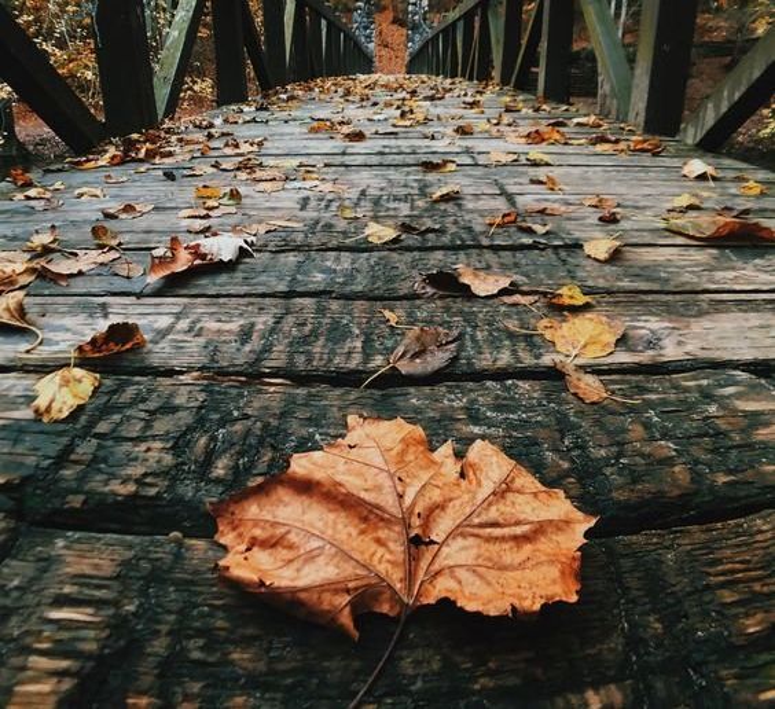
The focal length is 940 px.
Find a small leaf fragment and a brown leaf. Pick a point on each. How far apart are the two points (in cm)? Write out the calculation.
Small leaf fragment: at (111, 341), depth ≈ 68.8 cm
Brown leaf: at (400, 529), depth ≈ 50.2 cm
Gap in the image plane ≈ 23.2 cm
Depth gap = 68.8 − 50.2 = 18.6 cm
Total distance = √(gap in the image plane² + depth gap²) = √(23.2² + 18.6²) = 29.7 cm
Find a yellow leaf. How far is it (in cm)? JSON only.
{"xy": [583, 334], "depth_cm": 70.9}
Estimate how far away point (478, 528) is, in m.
0.503
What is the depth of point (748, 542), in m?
0.510
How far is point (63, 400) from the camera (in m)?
0.609
